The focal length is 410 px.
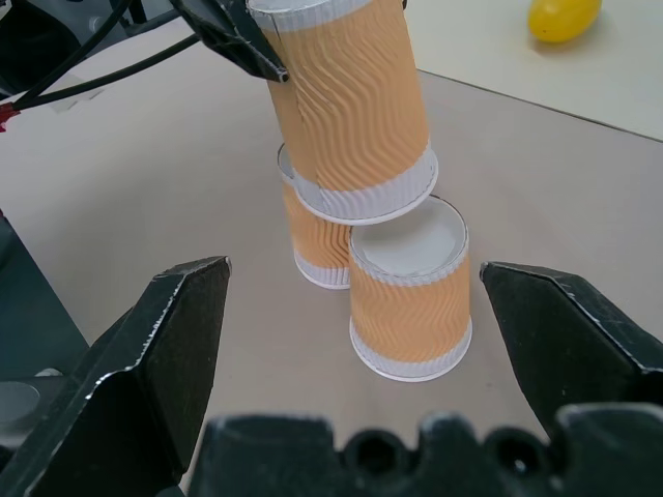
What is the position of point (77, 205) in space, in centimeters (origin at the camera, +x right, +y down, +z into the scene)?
(-24.5, -4.2, 39.6)

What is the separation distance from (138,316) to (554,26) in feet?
1.62

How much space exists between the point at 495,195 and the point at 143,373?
31.5 cm

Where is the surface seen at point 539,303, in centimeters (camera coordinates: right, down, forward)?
(4.1, 1.1, 7.8)

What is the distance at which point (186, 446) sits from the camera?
6.6 centimetres

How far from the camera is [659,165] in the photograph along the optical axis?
0.32 meters

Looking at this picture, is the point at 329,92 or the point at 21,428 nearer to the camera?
the point at 329,92

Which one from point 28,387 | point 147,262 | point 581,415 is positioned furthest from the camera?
point 28,387

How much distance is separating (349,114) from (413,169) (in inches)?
1.52

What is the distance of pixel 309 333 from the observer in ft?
0.86

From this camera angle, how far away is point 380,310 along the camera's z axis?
0.19 meters

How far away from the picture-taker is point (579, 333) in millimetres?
67

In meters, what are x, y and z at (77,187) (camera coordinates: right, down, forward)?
(-0.258, -0.063, 0.418)

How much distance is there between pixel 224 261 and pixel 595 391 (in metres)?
0.08

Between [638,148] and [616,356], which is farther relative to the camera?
[638,148]

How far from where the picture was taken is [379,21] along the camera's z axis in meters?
0.13

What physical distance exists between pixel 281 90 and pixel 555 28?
0.40m

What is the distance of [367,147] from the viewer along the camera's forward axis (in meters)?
0.16

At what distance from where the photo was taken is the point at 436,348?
20.8cm

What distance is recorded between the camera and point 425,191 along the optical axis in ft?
0.58

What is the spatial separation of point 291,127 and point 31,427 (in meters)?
0.42

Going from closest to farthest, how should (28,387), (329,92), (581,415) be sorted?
1. (581,415)
2. (329,92)
3. (28,387)

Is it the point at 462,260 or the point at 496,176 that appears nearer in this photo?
the point at 462,260
